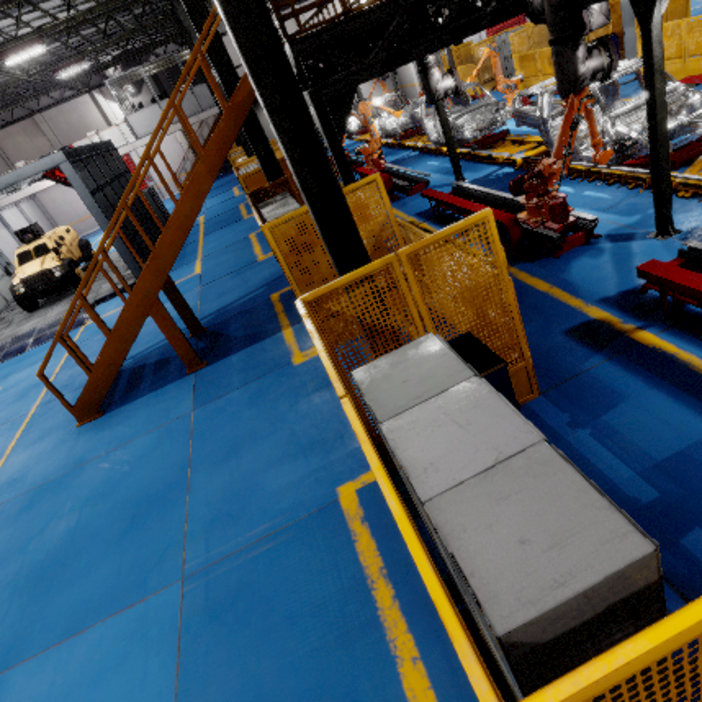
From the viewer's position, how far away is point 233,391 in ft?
30.7

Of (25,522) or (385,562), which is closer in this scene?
(385,562)

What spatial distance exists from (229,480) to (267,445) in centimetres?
69

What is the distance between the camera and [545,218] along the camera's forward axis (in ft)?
30.2

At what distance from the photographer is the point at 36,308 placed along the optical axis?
2275cm

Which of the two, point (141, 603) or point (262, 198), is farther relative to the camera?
point (262, 198)

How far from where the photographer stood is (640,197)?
953cm

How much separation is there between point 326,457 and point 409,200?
1101 centimetres

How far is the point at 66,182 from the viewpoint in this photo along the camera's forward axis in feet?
67.7

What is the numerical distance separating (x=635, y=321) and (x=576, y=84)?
3.86 metres

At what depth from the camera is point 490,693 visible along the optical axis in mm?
1333

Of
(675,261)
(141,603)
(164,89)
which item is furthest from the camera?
(164,89)

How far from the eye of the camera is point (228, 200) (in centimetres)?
3080

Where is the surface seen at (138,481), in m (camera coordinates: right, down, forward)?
(-3.10, 1.99, 8.00)

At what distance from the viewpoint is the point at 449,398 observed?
271 centimetres

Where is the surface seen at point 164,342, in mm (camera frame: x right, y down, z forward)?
(-4390, -96, 13311)

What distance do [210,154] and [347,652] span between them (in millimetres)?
8334

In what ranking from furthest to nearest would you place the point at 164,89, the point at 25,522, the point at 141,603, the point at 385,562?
the point at 164,89 > the point at 25,522 > the point at 141,603 > the point at 385,562

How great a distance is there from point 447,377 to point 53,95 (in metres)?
47.7

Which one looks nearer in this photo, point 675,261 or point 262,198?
point 675,261

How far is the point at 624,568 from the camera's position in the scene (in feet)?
5.01

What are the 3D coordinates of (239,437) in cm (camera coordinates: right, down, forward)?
(-161, 133, 790)

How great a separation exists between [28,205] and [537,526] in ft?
157
